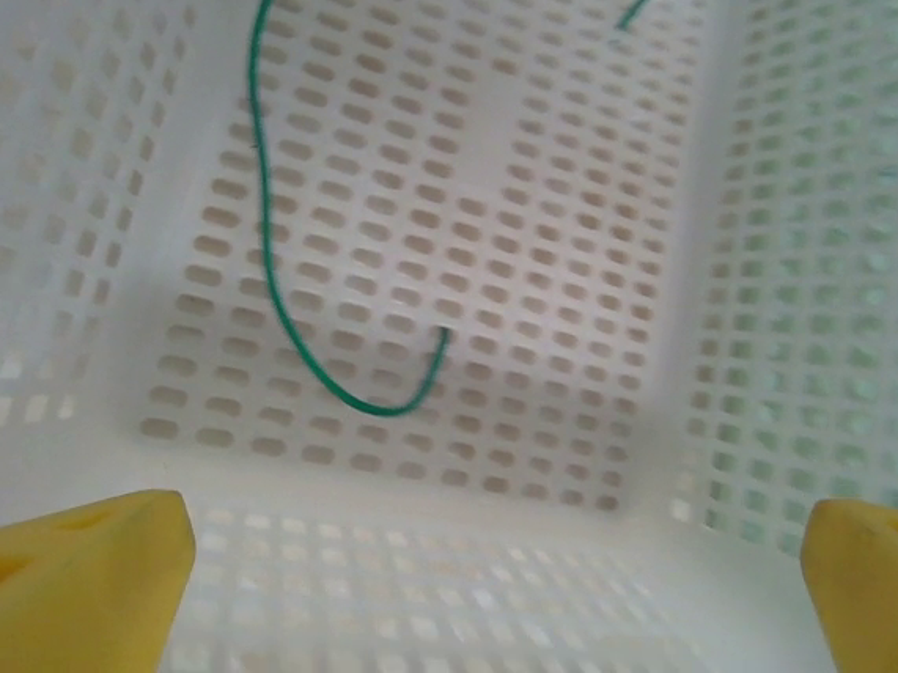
The lateral correction needed for the white perforated plastic basket seen at column 820, row 233 is to the right.
The axial distance from the jaws to the white perforated plastic basket seen at column 820, row 233 is 136 mm.
